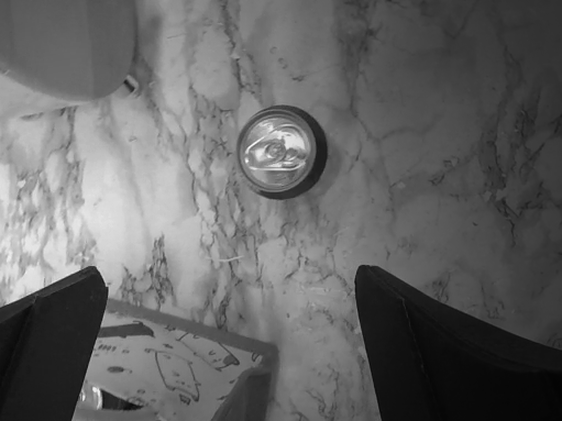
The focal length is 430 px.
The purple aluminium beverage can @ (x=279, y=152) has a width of 6 centimetres.
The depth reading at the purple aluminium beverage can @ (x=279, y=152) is 28 centimetres.
